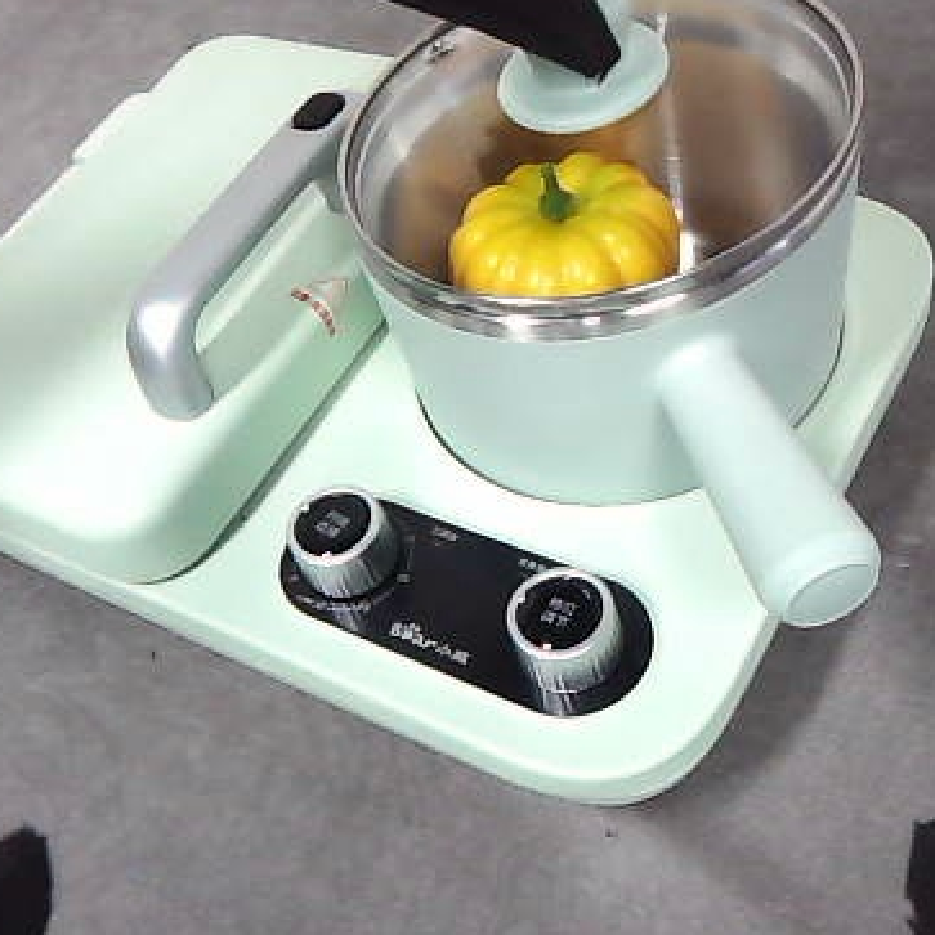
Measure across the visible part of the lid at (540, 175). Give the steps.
Physical span ~ 15.5 cm
Edges: (355, 227), (859, 88)
Span in the image = sqrt((859 - 355)**2 + (227 - 88)**2) = 523 px
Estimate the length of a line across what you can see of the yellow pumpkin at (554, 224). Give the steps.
Physical span ~ 7.4 cm
Edges: (462, 224), (678, 224)
Span in the image = 678 - 462 = 216 px
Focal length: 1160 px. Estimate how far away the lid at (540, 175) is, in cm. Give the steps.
Depth = focal length * physical span / span in the image = 1160 * 15.5 / 523 = 34.4 cm
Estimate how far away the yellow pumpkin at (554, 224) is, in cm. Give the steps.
Depth = focal length * physical span / span in the image = 1160 * 7.4 / 216 = 39.7 cm
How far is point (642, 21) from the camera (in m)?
0.373
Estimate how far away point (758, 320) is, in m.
0.332
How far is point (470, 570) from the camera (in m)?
0.379
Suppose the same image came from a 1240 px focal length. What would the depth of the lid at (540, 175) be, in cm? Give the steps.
Depth = focal length * physical span / span in the image = 1240 * 15.5 / 523 = 36.7 cm
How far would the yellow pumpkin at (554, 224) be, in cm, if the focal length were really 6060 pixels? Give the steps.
Depth = focal length * physical span / span in the image = 6060 * 7.4 / 216 = 207.6 cm
